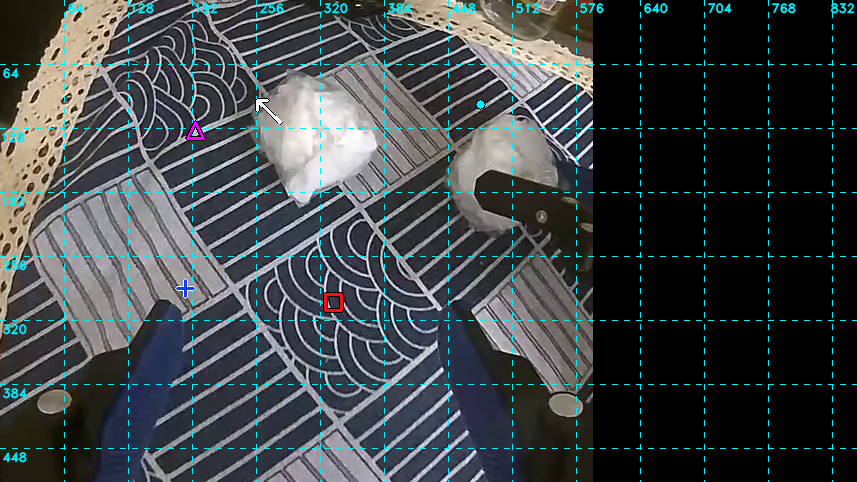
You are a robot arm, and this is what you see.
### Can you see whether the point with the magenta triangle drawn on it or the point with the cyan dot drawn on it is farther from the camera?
point with the cyan dot drawn on it

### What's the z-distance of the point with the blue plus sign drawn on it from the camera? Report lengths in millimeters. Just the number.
205

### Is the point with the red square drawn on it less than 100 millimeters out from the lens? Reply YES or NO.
NO

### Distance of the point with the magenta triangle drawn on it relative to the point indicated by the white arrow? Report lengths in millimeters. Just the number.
38

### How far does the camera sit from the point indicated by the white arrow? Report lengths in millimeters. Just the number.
246

